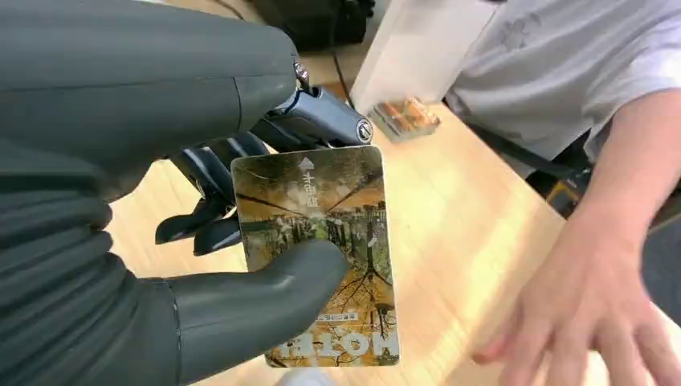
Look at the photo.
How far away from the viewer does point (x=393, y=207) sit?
32.9 cm
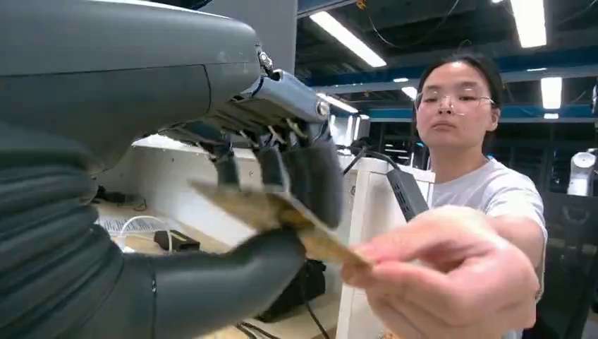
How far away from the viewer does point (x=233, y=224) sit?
69.8 cm
